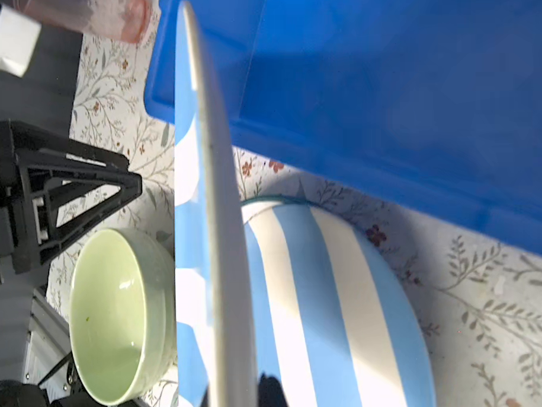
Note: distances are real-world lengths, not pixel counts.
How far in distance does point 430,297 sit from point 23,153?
0.835ft

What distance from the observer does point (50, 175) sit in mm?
226

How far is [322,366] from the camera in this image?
0.847ft

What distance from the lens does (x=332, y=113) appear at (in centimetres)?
30.0

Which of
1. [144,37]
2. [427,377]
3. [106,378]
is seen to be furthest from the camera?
[144,37]

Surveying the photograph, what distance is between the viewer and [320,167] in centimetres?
20.7

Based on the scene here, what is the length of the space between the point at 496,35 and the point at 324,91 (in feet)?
0.379

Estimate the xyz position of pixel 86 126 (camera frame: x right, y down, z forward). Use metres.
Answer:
(-0.287, -0.112, 0.596)

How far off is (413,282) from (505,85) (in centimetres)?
12.2

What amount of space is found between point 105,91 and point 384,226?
45.6 centimetres

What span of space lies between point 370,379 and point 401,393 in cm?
1.9

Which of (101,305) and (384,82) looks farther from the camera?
(101,305)

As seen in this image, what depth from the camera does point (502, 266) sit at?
0.233 meters

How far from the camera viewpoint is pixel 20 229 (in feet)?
0.723

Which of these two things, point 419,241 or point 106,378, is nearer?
point 419,241

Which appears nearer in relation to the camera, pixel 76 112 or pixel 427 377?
pixel 427 377

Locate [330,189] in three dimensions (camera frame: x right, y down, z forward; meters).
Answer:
(0.044, -0.011, 0.304)

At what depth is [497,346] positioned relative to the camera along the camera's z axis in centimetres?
23.4

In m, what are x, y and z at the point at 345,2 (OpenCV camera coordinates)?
(0.055, -0.142, 0.294)

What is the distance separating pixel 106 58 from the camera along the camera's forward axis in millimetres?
564

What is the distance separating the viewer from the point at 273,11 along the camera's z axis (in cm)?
34.3

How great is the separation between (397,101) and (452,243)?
0.297 ft

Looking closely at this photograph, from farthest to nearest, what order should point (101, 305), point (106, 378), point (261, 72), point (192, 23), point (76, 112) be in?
point (76, 112) > point (101, 305) > point (106, 378) > point (261, 72) > point (192, 23)
